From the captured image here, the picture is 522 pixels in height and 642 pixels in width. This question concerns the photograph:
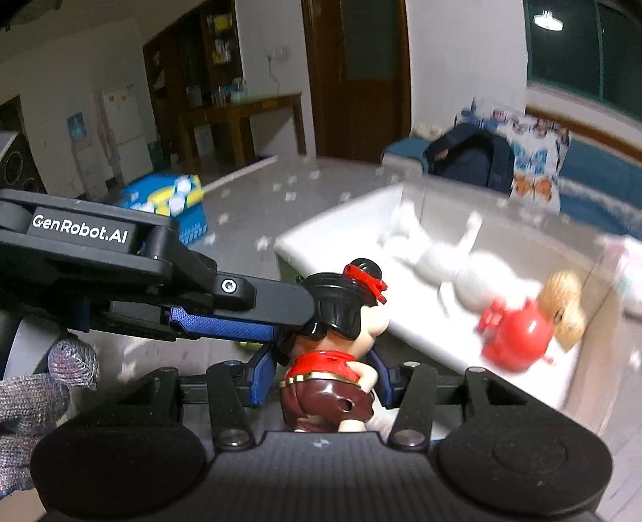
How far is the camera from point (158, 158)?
366.1 cm

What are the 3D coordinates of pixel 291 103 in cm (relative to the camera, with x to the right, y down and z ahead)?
(-24.9, -146.5, 218.7)

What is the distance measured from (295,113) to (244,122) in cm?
72.0

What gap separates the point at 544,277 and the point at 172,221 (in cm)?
32.1

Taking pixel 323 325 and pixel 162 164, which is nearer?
pixel 323 325

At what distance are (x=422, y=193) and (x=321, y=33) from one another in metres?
2.400

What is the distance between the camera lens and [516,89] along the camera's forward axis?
4.119 ft

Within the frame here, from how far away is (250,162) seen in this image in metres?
2.933

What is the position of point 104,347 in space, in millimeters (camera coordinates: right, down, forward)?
(-245, 78, 265)

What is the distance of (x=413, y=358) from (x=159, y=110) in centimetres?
484.0

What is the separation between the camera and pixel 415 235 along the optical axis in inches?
12.65

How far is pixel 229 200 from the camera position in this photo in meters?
0.549

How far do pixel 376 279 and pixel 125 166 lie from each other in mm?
4459

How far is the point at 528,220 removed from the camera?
410 mm

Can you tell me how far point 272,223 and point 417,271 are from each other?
236 millimetres

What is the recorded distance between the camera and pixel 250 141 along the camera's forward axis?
286.5 cm

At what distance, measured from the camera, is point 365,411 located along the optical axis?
0.103 metres

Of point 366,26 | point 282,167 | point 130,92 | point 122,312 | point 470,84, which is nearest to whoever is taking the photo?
point 122,312

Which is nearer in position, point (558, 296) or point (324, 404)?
point (324, 404)

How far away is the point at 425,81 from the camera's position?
1589mm

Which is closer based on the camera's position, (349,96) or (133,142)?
(349,96)

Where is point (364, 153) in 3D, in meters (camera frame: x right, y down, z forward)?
(0.373, -1.087, 2.411)

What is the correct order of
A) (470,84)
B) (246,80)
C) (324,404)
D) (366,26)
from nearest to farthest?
(324,404), (470,84), (366,26), (246,80)
